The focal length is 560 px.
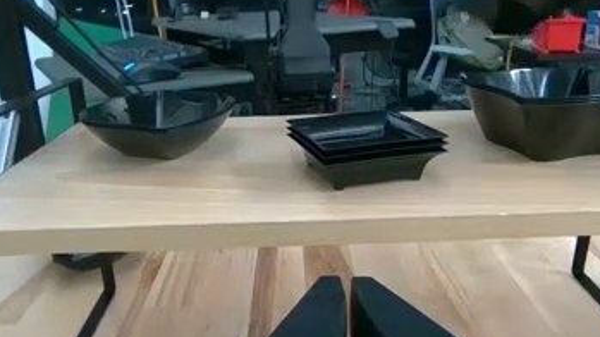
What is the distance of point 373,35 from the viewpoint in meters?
1.775

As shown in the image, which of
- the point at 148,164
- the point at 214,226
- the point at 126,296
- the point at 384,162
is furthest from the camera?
the point at 126,296

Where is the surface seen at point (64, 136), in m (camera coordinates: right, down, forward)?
(-0.158, -0.021, 0.373)

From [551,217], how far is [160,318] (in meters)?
0.311

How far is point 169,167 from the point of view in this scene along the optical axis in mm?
307

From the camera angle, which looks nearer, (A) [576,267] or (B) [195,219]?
(B) [195,219]

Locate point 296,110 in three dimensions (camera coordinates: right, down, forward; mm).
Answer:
(-5, -76, 750)

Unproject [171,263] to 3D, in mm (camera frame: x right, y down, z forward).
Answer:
(-122, 91, 522)

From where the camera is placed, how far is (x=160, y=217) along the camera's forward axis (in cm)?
23.9

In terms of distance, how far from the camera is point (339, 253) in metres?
0.528

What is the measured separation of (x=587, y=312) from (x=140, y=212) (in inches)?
13.75

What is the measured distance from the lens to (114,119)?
34.1cm

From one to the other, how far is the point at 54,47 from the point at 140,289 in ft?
1.354

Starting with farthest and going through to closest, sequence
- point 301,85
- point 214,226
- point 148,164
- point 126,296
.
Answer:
point 301,85
point 126,296
point 148,164
point 214,226

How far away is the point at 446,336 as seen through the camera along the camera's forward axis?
0.251ft

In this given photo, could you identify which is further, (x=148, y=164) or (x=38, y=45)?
(x=38, y=45)

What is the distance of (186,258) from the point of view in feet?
1.746

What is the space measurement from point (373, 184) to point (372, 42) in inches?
61.88

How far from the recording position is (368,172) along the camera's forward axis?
269 mm

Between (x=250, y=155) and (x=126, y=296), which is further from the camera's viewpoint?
(x=126, y=296)

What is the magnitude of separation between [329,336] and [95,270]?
0.486 m

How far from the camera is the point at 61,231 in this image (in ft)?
0.765

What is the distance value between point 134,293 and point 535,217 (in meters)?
0.349
